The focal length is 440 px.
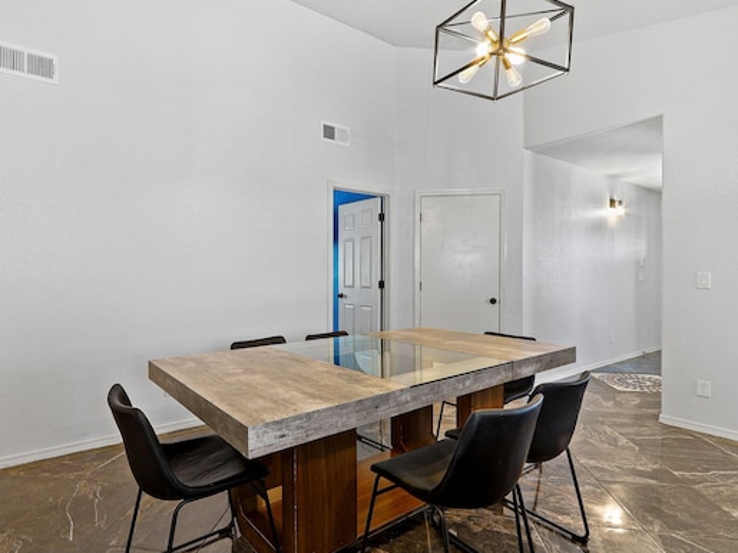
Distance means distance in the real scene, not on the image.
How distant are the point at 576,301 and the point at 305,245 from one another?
344 centimetres

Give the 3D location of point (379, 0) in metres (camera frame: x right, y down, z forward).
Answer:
(0.08, -2.43, 3.87)

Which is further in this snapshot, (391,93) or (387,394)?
(391,93)

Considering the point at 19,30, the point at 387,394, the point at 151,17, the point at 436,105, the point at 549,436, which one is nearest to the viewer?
the point at 387,394

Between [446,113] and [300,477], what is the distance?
13.6 ft

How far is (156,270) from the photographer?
3.22 metres

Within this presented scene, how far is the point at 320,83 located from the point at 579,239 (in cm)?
364

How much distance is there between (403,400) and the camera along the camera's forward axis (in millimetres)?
1654

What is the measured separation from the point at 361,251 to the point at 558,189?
238 centimetres

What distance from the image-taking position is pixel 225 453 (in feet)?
6.09

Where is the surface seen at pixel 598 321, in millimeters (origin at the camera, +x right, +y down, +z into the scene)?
(2899, 573, 5874)

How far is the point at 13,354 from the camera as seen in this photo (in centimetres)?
266

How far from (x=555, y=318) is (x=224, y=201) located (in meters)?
3.84

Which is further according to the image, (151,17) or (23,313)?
(151,17)

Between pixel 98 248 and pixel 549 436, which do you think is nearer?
pixel 549 436

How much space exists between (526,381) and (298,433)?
6.79 feet

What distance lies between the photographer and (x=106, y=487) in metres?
2.42

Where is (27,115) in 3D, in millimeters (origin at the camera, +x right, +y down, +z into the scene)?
(-2224, -1051, 2682)

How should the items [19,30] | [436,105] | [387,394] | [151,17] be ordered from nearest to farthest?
[387,394] < [19,30] < [151,17] < [436,105]

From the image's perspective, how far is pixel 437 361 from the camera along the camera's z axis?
2.17 metres

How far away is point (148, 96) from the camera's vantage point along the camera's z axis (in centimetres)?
316

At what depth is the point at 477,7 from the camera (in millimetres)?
3959

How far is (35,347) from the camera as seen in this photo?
2.73m
